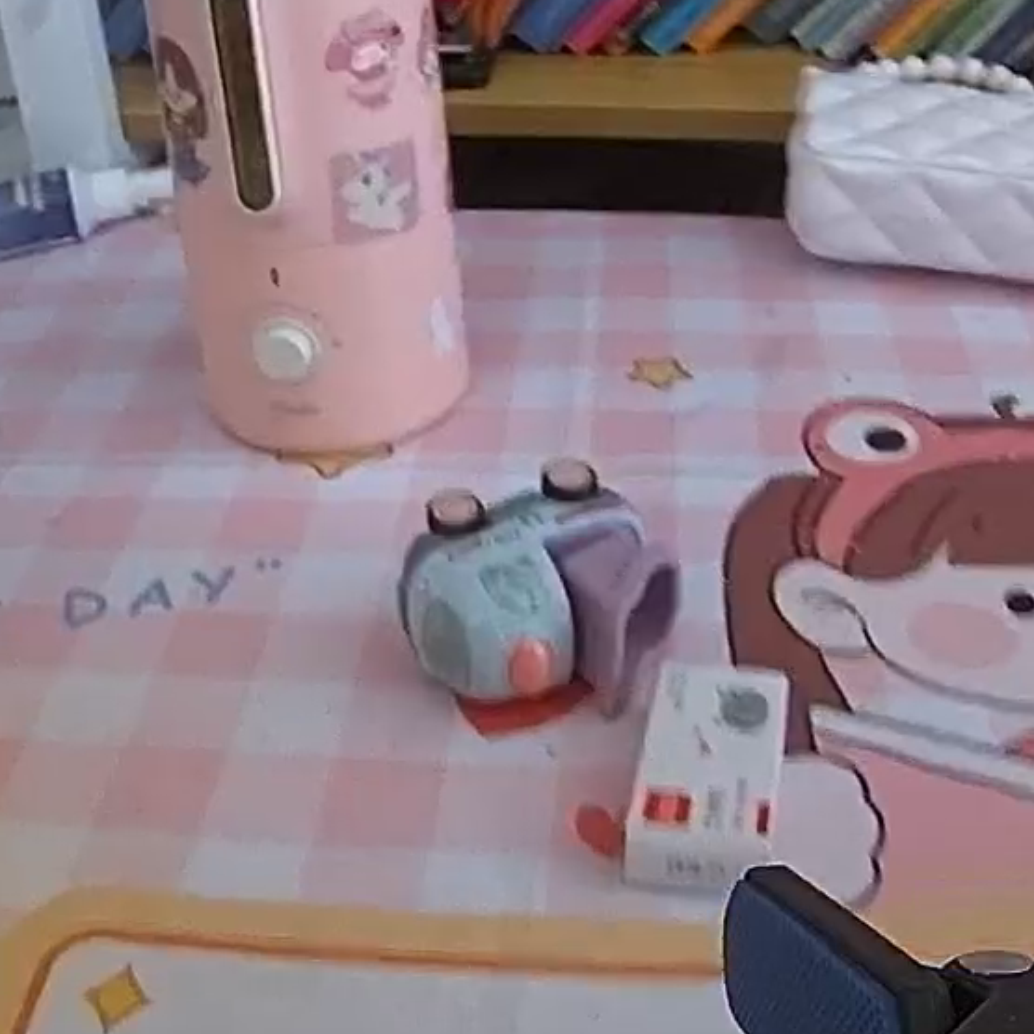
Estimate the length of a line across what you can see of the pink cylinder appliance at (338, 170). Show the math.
Actual size ≈ 7.9 cm
Opposite edges: (176, 191), (447, 156)
Size in pixels = √((447 - 176)² + (191 - 156)²) = 273 px
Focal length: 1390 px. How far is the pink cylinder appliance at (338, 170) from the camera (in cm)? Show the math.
Depth = focal length × actual size / size in pixels = 1390 × 7.9 / 273 = 40.2 cm
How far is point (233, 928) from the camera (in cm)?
28.5
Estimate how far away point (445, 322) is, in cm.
42.1
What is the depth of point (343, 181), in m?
0.375
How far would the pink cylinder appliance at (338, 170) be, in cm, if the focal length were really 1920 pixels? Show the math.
Depth = focal length × actual size / size in pixels = 1920 × 7.9 / 273 = 55.6 cm
